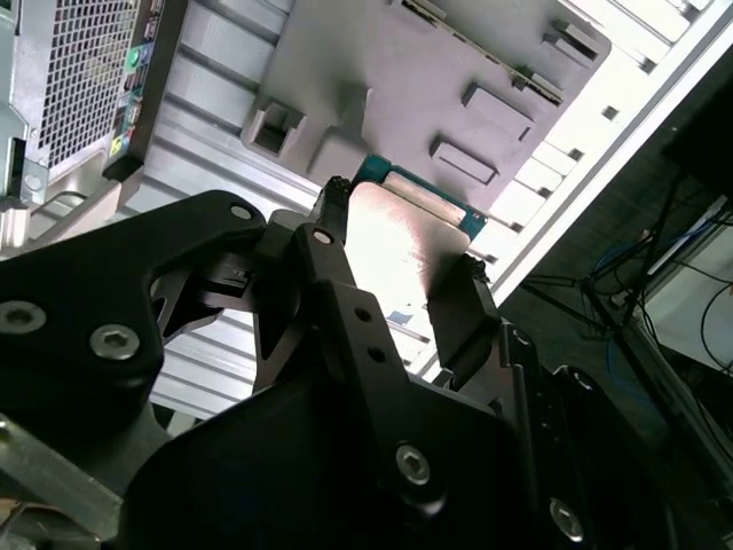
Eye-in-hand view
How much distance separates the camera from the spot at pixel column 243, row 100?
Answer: around 36.4 cm
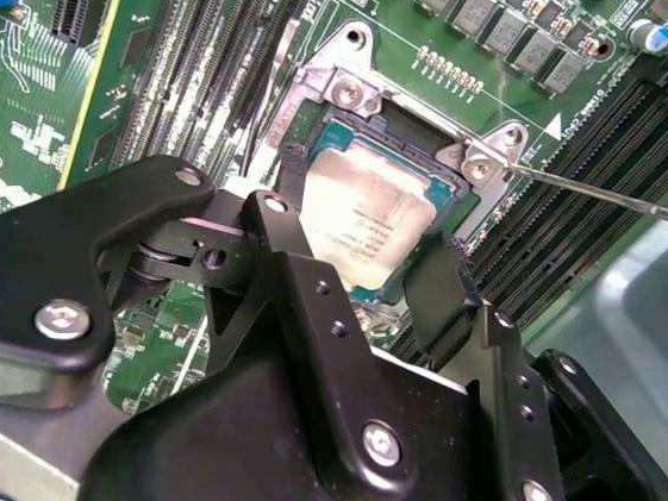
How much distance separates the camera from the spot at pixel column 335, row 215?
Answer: around 14.9 cm
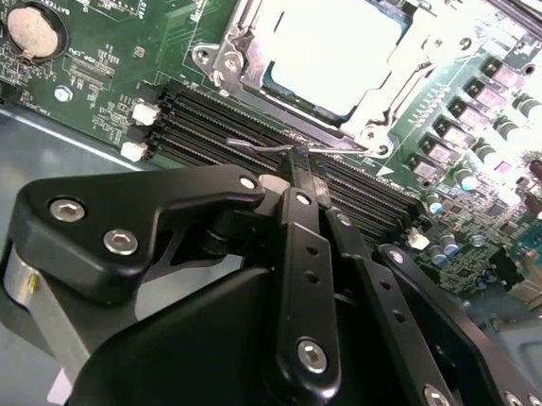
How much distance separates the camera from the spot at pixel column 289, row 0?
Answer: around 14.0 cm
